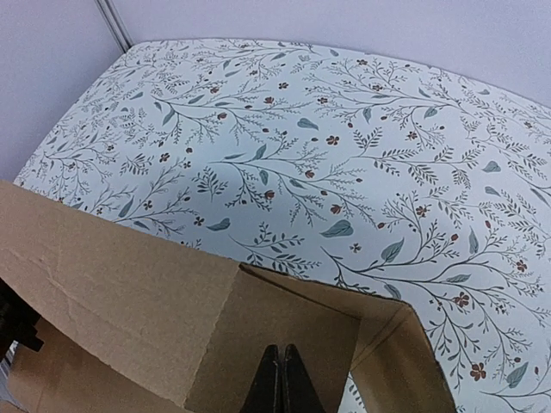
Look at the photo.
<question>How far away does the spot at pixel (85, 52) sit from the point where this was shot in cm? Leave out the unit.</question>
<answer>57.5</answer>
<question>For this image, determine the depth of the spot at pixel (219, 182). [cm] Leave out the unit.</question>
<answer>35.9</answer>
<question>In this picture, how far from the camera is the spot at pixel (411, 158) in cm? Leave out the unit.</question>
<answer>33.4</answer>
<question>Any idea how far the spot at pixel (321, 261) is from the spot at pixel (325, 147) in cm? Leave out the unit.</question>
<answer>14.9</answer>
<question>the depth at the spot at pixel (229, 70) in cm? Leave out the unit.</question>
<answer>48.7</answer>
<question>What's the distance to the spot at pixel (483, 308) from the camera position in cm? Leave out the unit.</question>
<answer>23.2</answer>
<question>Which one is closer to the lens, the spot at pixel (321, 261) or the spot at pixel (325, 147), in this image?</question>
<answer>spot at pixel (321, 261)</answer>
